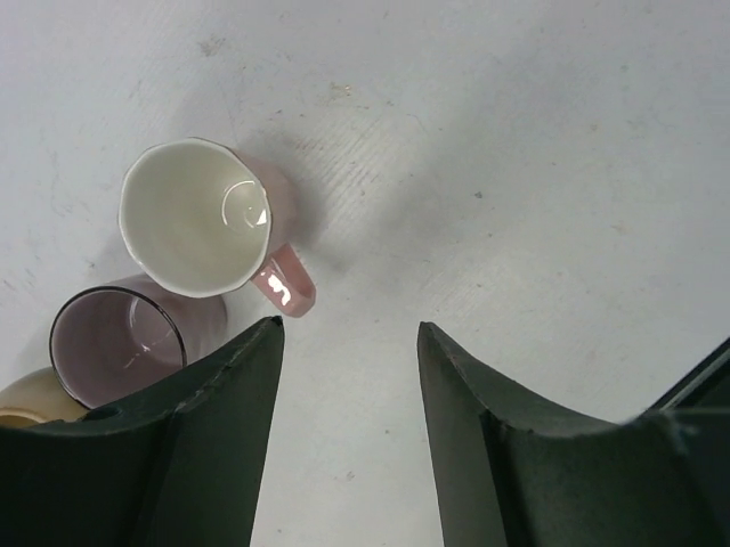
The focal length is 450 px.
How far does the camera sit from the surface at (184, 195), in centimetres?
25.1 centimetres
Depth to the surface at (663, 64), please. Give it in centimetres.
31.0 centimetres
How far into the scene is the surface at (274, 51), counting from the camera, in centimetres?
32.0 centimetres
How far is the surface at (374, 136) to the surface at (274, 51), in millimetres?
93 millimetres
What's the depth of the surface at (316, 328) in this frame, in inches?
14.1 inches
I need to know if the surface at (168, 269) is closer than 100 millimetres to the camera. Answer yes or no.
no
